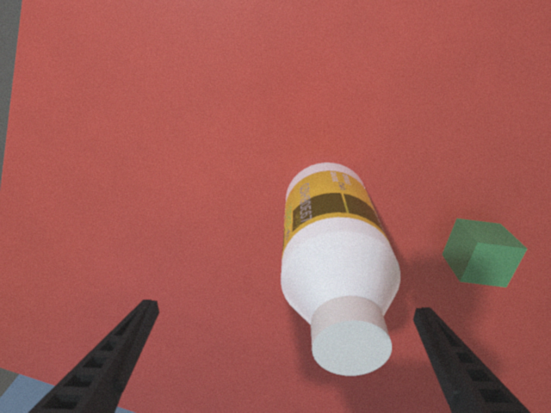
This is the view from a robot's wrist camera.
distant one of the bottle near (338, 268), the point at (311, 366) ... the point at (311, 366)
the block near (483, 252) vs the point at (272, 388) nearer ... the block near (483, 252)
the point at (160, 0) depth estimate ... 8 inches
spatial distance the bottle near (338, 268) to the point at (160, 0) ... 7 inches
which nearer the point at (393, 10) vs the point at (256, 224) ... the point at (393, 10)
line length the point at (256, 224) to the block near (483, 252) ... 6 inches
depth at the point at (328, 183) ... 8 inches
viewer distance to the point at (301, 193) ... 8 inches
